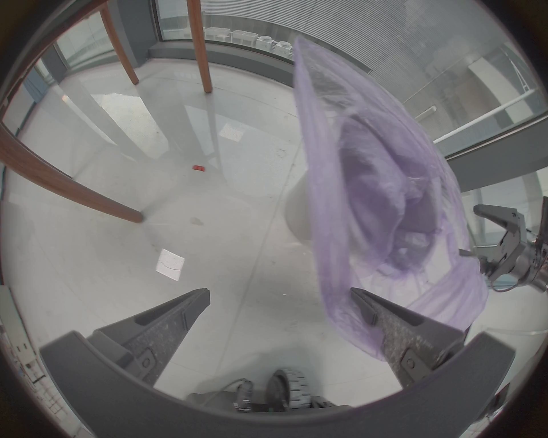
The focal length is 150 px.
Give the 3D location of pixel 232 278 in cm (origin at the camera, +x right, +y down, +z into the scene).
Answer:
(-9.2, 13.1, 30.9)

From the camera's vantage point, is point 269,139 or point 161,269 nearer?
point 161,269

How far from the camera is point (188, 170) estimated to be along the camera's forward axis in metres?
0.314

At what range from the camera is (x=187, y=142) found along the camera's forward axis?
1.045ft

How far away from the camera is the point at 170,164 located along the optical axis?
30.6cm

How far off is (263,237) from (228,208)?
0.101m

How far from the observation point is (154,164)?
11.69 inches

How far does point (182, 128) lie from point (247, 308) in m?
0.483

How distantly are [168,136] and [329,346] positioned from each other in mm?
732

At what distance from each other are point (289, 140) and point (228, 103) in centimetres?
21.2

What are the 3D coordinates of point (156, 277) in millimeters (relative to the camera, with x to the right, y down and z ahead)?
(-269, 134, 273)

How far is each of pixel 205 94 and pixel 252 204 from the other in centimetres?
37.6

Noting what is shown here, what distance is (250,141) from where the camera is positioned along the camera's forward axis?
0.352 m

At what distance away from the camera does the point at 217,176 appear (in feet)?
1.071

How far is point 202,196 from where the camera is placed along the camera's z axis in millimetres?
315

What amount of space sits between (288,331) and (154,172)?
0.516 metres

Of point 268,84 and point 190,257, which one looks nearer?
point 190,257

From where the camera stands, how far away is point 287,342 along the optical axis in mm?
311

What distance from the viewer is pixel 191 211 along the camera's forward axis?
308 millimetres

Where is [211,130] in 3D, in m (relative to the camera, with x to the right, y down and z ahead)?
(-0.161, -0.230, 0.334)

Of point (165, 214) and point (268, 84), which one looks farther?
point (268, 84)
